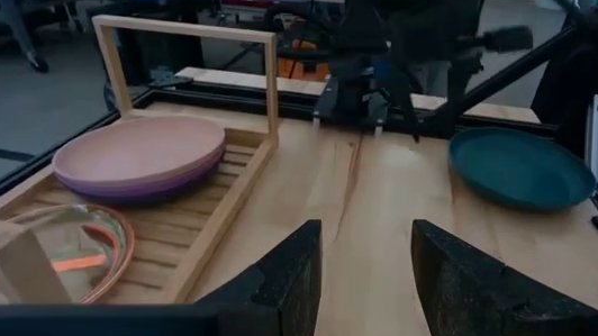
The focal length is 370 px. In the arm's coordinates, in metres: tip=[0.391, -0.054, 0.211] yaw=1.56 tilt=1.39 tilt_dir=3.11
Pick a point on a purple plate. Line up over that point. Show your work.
Purple plate: at (139, 194)
Going straight down, the gripper lands: below the image
Offset right in the image ≈ -0.217 m
Offset up in the image ≈ 0.248 m
Image right, in the arm's axes = (cos(yaw), sin(yaw)) = (cos(1.56), sin(1.56)) = (0.011, 1.000)
Image up, in the arm's axes = (-sin(yaw), cos(yaw)) = (-1.000, 0.011)
Move = offset right · image right + offset up · image up = -0.217 · (0.011, 1.000) + 0.248 · (-1.000, 0.011) = (-0.250, -0.214) m
Goal = tip + move = (0.391, -0.054) + (-0.250, -0.214) = (0.141, -0.268) m
Length of the move = √((-0.250)² + (-0.214)²) = 0.329 m
Lined up already (within 0.02 m)? 0.329 ≥ 0.02, so no
